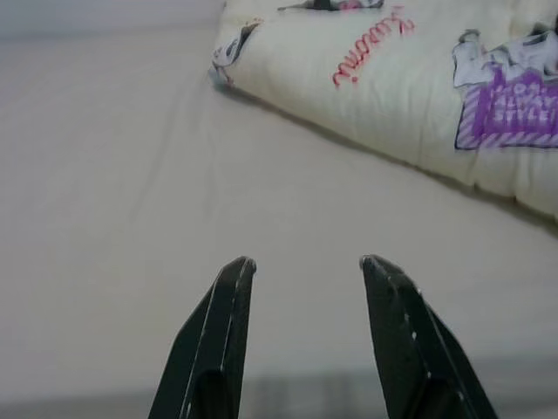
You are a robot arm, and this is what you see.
Pixel (298, 243) is at a depth of 35.4 centimetres.
The range from the camera to pixel (535, 298) is 29.3 centimetres.
The distance from the camera to pixel (95, 37) is 89.9 centimetres.
The camera depth at pixel (176, 230) is 38.3 centimetres.
From the camera's viewpoint, the farther of pixel (353, 77) and pixel (56, 44) is pixel (56, 44).
Looking through the camera, pixel (508, 283) is about 30.4 centimetres away.
